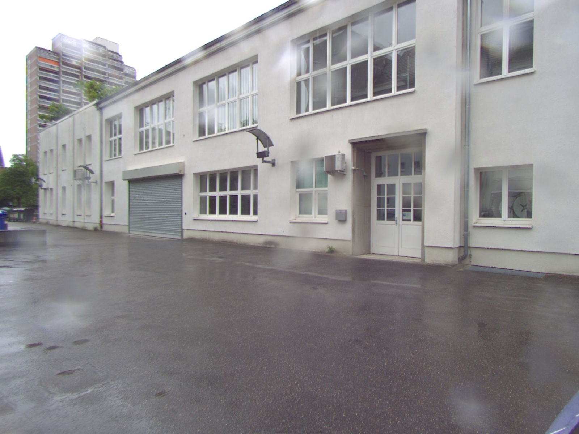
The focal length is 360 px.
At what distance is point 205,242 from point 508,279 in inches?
460

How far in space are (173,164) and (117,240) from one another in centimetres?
443

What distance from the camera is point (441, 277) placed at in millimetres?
9272

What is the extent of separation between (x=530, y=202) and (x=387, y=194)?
184 inches

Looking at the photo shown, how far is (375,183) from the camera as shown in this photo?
1163 centimetres

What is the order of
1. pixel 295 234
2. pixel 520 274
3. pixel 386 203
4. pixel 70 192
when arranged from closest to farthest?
1. pixel 520 274
2. pixel 386 203
3. pixel 295 234
4. pixel 70 192

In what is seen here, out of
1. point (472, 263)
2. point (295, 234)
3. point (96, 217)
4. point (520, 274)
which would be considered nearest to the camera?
point (520, 274)

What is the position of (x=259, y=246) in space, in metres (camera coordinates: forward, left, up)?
(13.96, 1.14, -1.09)

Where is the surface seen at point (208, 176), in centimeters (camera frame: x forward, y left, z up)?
(1727, 385, 186)

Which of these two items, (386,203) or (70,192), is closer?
(386,203)

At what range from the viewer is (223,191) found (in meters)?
16.5

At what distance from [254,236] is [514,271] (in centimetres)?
913

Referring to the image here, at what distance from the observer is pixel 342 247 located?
11564mm

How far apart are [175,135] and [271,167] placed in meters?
7.40

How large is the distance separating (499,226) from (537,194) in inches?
43.9

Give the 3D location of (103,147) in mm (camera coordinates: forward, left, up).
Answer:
(25377, 12881, 4650)

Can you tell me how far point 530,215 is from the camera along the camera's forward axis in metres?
9.21

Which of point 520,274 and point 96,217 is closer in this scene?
point 520,274

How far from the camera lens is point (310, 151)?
1234 centimetres

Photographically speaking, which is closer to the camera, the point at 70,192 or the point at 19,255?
the point at 19,255

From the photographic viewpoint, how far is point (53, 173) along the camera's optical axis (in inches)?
1296

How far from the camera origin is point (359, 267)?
8.97m

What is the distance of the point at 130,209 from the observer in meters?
22.5
